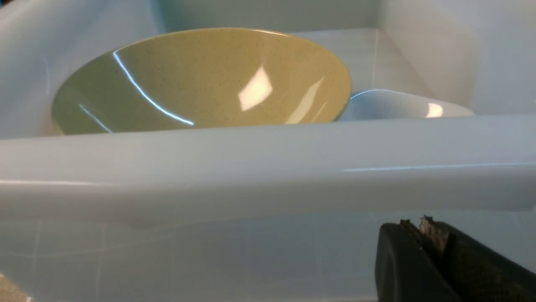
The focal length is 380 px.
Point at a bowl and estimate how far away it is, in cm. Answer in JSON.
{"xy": [201, 79], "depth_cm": 38.4}
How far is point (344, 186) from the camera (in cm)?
12.6
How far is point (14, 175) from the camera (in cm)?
13.2
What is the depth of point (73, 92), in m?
0.293
